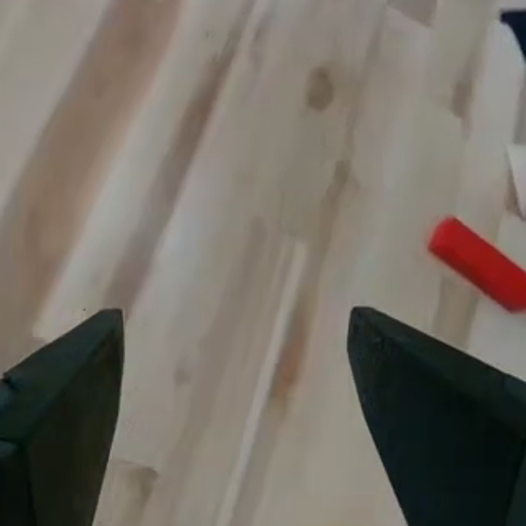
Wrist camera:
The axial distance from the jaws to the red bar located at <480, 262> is 22.2 cm.
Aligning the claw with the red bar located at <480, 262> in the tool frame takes 17.4 cm right and 7.3 cm down.
